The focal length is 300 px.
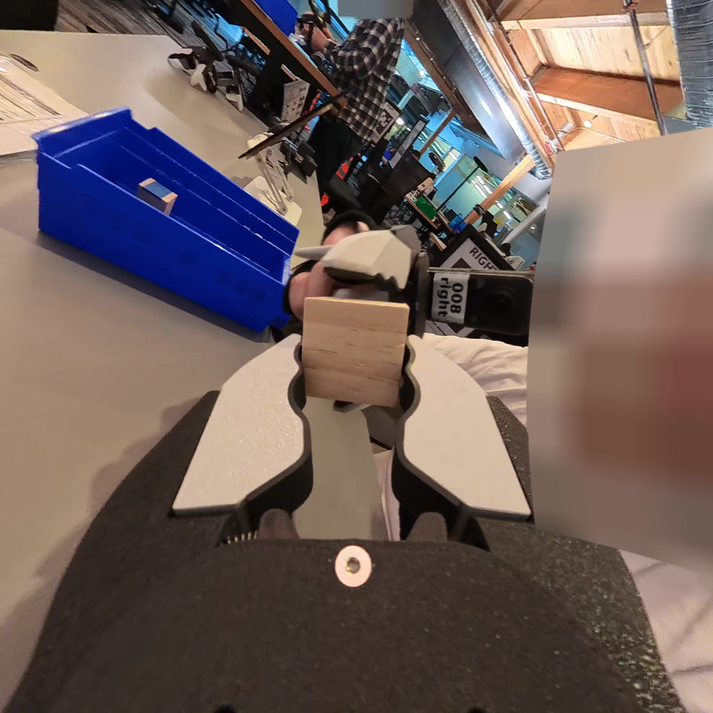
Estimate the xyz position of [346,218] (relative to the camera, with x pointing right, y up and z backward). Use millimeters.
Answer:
(-7, 99, -213)

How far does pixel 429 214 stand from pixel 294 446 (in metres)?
4.930

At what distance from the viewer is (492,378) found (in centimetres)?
41.1

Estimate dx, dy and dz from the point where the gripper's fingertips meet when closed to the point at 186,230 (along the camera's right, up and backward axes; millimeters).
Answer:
(-188, 132, -188)

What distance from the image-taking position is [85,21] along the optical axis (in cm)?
245.4

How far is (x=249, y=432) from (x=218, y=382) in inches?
12.34

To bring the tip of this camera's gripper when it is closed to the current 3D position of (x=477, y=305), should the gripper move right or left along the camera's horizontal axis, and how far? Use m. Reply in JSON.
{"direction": "right", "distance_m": 0.092}

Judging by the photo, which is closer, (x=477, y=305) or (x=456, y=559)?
(x=456, y=559)

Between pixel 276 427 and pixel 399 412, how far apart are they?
37.99 inches

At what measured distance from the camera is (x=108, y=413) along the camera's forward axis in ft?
0.867

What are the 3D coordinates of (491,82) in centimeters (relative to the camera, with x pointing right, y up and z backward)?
(217.6, 440.8, -482.1)

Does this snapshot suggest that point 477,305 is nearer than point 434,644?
No

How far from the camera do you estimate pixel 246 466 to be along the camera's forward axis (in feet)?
0.228

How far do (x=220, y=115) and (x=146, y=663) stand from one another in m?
1.489

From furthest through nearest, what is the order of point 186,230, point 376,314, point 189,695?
1. point 186,230
2. point 376,314
3. point 189,695

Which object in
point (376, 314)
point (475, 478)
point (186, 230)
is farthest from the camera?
point (186, 230)

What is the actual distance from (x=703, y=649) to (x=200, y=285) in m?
0.581

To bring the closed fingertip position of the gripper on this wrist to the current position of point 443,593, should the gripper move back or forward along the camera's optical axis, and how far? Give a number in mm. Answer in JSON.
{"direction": "back", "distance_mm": 98}

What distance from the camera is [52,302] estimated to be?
0.952 feet

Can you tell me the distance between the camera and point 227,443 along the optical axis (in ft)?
0.246

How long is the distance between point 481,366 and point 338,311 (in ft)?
1.204

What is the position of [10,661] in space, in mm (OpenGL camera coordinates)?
(-189, -166, -163)

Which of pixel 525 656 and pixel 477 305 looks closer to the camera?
pixel 525 656

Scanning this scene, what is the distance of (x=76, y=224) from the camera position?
322 millimetres

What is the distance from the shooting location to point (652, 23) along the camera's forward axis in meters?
2.436

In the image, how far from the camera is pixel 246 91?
1488 mm

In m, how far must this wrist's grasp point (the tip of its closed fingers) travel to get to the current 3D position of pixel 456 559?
0.104
